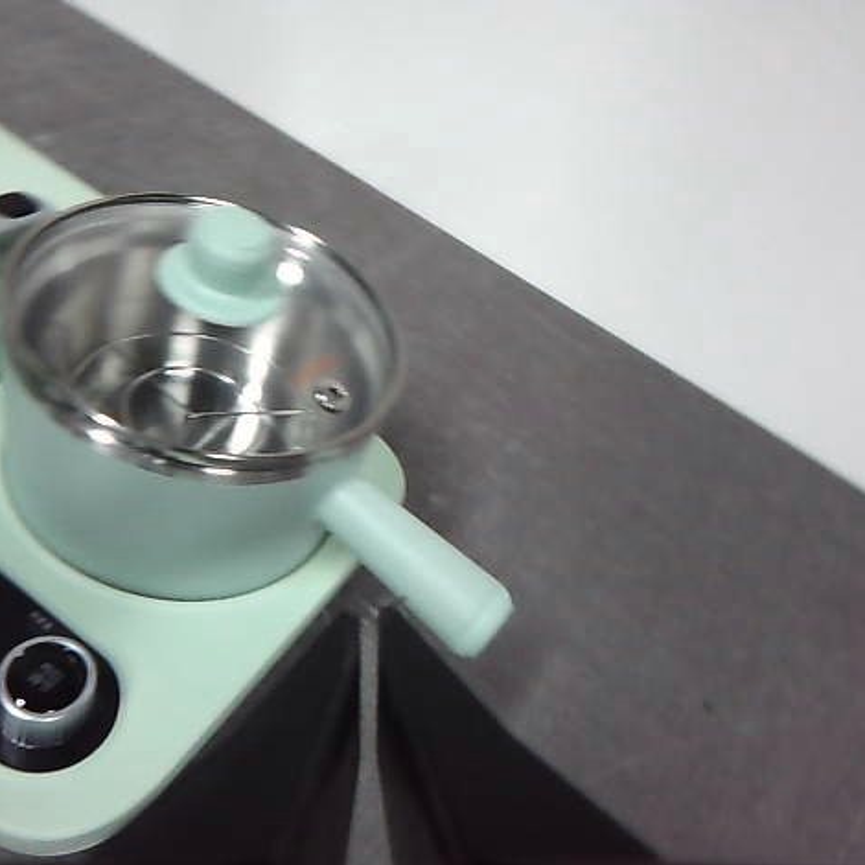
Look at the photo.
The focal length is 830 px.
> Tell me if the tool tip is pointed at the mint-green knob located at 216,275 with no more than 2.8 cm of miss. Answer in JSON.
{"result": false}
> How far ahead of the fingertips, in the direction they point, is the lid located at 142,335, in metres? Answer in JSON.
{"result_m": 0.261}
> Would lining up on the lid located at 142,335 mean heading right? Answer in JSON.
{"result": false}
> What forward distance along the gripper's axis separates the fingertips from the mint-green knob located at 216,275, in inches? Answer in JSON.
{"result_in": 7.9}
